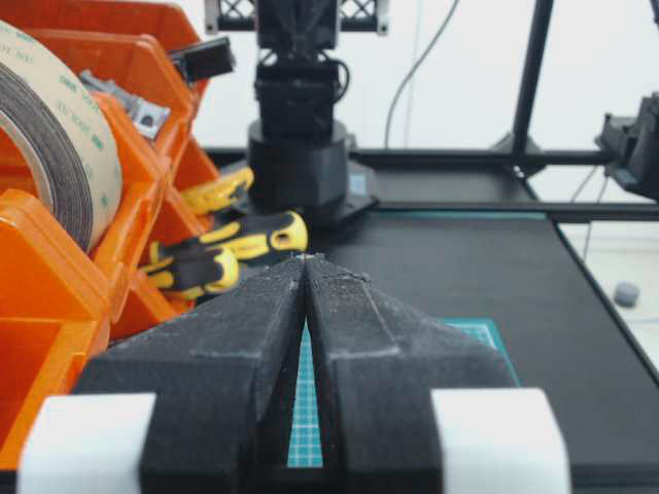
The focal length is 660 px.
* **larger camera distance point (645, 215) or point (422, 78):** point (422, 78)
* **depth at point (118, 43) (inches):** 20.4
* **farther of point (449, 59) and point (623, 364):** point (449, 59)
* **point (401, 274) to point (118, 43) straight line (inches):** 13.7
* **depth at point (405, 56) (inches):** 70.5
